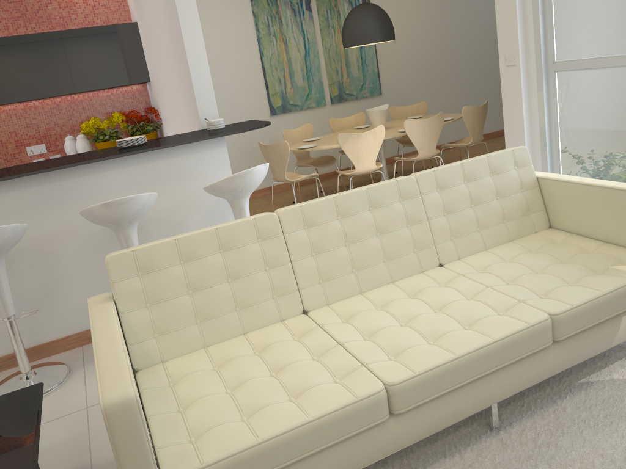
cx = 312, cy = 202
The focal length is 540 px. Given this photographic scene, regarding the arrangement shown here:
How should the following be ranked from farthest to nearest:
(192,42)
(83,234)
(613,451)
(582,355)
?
(192,42), (83,234), (582,355), (613,451)

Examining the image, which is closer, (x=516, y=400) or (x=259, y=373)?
(x=259, y=373)

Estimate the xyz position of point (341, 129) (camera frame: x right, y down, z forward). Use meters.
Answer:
(0.37, -0.94, 6.95)

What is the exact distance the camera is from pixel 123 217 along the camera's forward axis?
10.2 feet

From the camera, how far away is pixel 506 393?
2140 mm

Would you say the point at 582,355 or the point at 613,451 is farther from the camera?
the point at 582,355

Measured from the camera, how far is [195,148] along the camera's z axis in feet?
12.3

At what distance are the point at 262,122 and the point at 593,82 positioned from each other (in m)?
2.68

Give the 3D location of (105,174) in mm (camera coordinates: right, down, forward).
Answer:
(-1354, -184, 3530)

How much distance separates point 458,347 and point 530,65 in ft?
11.7

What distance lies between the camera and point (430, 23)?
26.2ft

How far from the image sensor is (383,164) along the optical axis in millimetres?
6453

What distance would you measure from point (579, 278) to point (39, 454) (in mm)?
2642

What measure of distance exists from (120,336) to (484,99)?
7808 mm

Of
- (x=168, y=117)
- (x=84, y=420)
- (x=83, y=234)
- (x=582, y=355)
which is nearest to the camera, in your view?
(x=582, y=355)

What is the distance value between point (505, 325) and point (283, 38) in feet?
18.7

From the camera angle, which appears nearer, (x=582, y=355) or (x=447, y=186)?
(x=582, y=355)

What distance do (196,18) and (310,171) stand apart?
3.59 meters

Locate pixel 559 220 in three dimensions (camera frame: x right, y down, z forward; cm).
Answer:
(139, 10, 305)

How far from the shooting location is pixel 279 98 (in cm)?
718

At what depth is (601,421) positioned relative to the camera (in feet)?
7.09

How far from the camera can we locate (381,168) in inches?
255

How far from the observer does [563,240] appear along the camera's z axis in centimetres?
294
